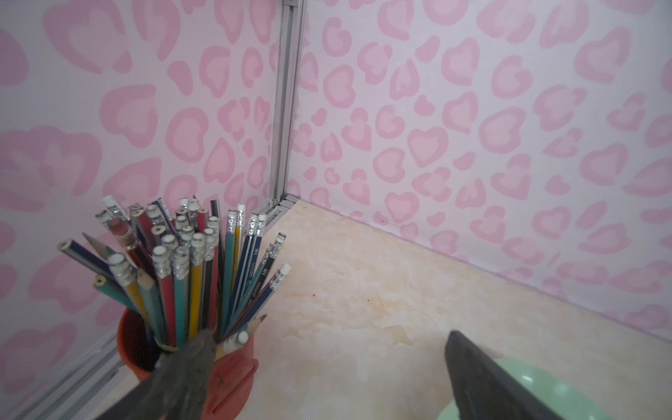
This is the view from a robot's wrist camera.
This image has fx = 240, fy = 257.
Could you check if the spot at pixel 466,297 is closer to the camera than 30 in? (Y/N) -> Y
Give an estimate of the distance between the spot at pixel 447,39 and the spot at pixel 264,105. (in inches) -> 13.3
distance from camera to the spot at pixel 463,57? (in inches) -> 15.2
